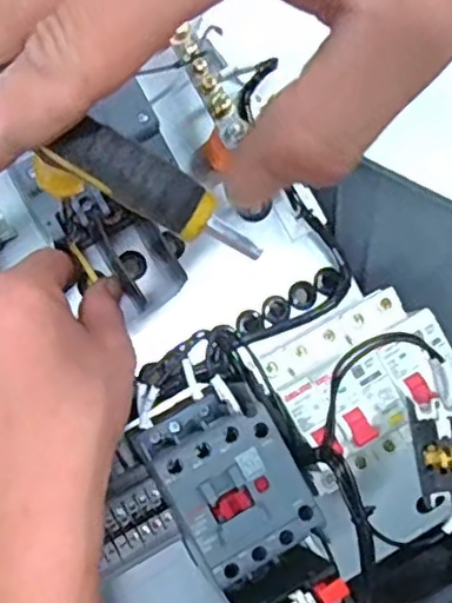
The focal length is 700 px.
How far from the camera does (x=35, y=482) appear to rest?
10.13 inches

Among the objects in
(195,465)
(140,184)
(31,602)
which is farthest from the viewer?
(195,465)

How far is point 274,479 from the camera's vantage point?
0.310 metres

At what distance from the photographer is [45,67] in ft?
0.552

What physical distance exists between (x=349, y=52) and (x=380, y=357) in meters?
0.210

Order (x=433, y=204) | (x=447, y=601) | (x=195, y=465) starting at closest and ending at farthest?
(x=195, y=465) → (x=447, y=601) → (x=433, y=204)

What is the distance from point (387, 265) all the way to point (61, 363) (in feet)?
0.812

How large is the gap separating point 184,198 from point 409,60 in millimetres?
66

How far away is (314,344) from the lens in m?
0.370

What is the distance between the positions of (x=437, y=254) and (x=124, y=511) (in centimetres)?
24.4

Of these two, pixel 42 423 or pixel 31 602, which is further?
pixel 42 423

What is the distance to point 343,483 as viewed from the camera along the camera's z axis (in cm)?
31.4

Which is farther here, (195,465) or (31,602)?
(195,465)

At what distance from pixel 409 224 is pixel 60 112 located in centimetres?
31.2

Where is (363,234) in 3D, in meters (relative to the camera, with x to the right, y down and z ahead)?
(0.085, -0.041, 0.459)

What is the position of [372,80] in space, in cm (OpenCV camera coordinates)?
(3.3, -5.0, 17.0)

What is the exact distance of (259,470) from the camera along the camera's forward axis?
0.308m

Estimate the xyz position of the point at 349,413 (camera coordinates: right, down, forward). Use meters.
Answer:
(0.059, 0.055, 0.346)

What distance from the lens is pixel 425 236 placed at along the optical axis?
1.456 feet

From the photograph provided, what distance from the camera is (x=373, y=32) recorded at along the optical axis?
16.5cm

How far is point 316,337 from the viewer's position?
0.373m

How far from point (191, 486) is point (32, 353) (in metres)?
0.089

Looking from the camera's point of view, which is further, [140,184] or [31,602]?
[31,602]
